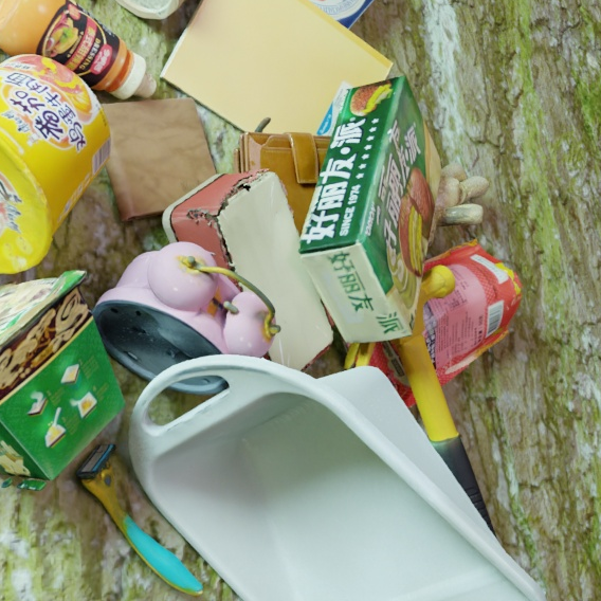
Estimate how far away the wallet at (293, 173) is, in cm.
90.3
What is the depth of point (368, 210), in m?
0.834
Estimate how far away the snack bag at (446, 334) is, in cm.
93.9
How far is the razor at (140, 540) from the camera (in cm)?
72.3
